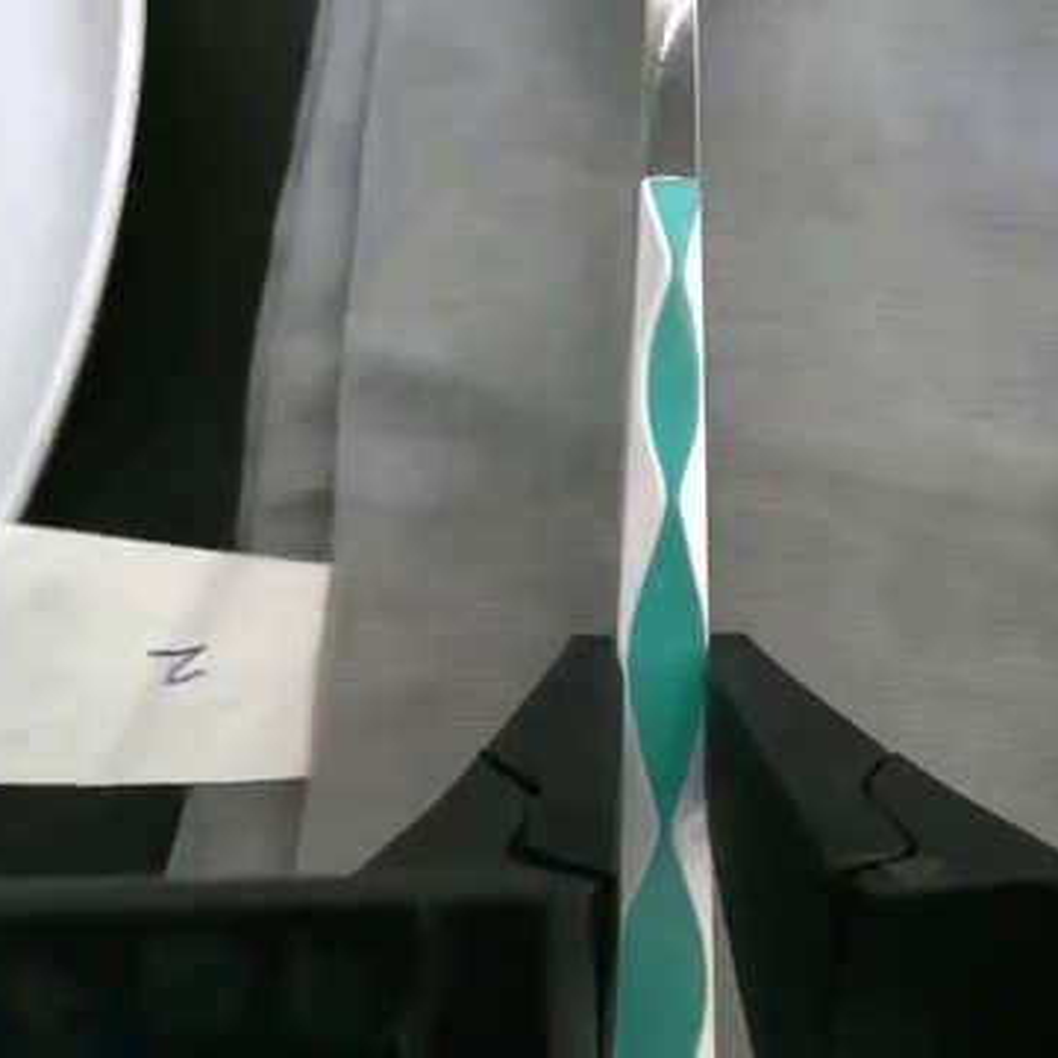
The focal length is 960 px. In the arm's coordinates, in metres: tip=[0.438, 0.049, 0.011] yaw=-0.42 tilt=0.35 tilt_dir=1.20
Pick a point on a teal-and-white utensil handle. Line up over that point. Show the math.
Teal-and-white utensil handle: at (665, 442)
Where the gripper would land: (674, 672)
Error right in the picture ≈ -0.001 m
Error up in the picture ≈ 0.028 m
Picture right, in the arm's axes = (cos(yaw), sin(yaw)) = (cos(-0.42), sin(-0.42)) = (0.913, -0.408)
Picture up, in the arm's axes = (-sin(yaw), cos(yaw)) = (0.408, 0.913)
Move = error right × picture right + error up × picture up = -0.001 × (0.913, -0.408) + 0.028 × (0.408, 0.913) = (0.011, 0.026) m
Goal = tip + move = (0.438, 0.049) + (0.011, 0.026) = (0.449, 0.075) m
Length of the move = √(0.011² + 0.026²) = 0.028 m
Lined up already (within 0.02 m)? 0.028 ≥ 0.02, so no
